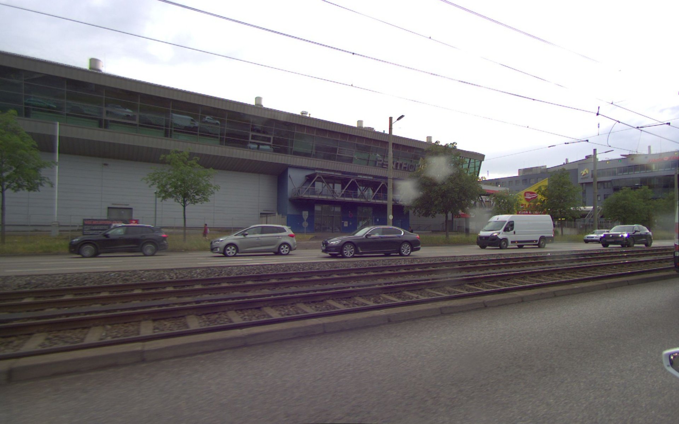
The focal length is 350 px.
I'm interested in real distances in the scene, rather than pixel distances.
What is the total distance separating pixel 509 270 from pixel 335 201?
41.9 metres

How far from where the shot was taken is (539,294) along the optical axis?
6.65 m

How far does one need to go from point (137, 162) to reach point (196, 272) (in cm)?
3717

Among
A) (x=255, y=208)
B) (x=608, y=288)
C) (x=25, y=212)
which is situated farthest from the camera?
(x=255, y=208)

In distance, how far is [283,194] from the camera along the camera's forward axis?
47.9 meters

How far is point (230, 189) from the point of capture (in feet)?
152

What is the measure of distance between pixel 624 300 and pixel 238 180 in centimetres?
4517

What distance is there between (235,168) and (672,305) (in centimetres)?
4586

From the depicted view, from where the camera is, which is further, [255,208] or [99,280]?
[255,208]

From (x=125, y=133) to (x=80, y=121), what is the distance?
149 inches

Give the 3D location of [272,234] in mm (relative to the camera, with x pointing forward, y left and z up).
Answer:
(18317, 3689, -1019)

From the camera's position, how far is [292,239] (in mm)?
19058

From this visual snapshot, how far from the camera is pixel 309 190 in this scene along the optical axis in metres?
49.1

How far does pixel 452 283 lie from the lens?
8879 mm

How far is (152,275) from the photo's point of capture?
364 inches

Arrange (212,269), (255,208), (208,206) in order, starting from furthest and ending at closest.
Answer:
(255,208), (208,206), (212,269)

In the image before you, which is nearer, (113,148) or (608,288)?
(608,288)

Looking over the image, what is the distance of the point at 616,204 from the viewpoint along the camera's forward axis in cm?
5268

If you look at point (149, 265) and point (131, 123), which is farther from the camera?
point (131, 123)

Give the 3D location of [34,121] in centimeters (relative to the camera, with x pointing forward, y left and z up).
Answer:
(3225, 2851, 832)

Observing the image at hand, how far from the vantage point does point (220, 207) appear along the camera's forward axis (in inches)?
1794

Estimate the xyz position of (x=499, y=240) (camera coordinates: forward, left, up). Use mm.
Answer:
(24597, -11116, -1782)

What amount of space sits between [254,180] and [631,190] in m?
55.5
